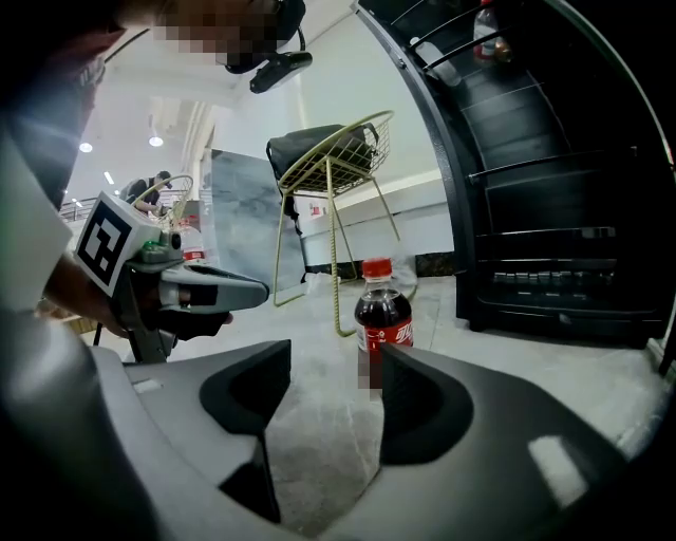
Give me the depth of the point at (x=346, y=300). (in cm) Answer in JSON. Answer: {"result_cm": 52.6}
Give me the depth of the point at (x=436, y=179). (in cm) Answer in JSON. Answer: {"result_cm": 49.5}
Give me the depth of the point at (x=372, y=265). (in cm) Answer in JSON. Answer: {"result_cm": 14.8}
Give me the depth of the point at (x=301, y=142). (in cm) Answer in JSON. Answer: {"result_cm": 42.1}
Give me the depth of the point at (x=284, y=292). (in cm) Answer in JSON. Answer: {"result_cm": 82.3}
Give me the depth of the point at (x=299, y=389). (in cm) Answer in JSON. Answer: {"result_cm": 18.4}
